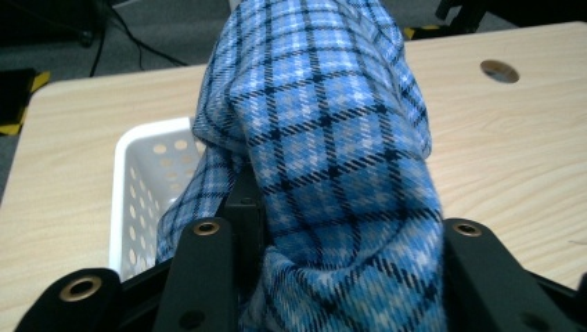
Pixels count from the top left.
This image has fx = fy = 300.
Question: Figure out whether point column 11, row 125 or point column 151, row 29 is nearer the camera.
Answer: point column 11, row 125

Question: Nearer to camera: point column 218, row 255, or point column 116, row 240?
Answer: point column 218, row 255

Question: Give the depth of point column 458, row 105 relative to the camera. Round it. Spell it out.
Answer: thirty-five centimetres

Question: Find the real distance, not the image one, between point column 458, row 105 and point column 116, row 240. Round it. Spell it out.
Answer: thirty-six centimetres

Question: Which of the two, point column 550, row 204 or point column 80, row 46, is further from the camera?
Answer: point column 80, row 46

